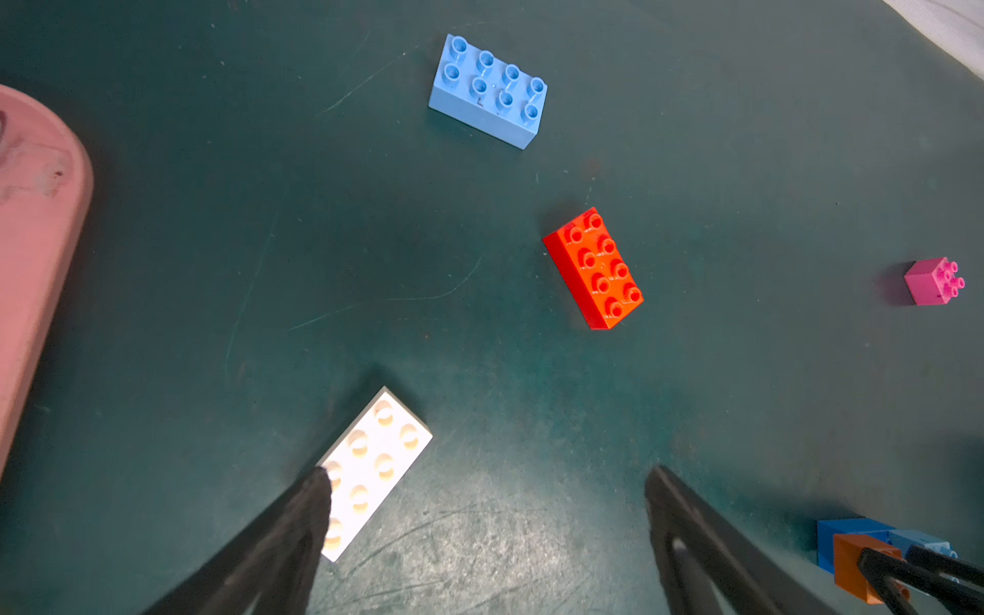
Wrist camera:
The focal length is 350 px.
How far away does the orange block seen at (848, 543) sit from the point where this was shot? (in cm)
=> 23.4 cm
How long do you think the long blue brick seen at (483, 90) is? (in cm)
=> 6.2 cm
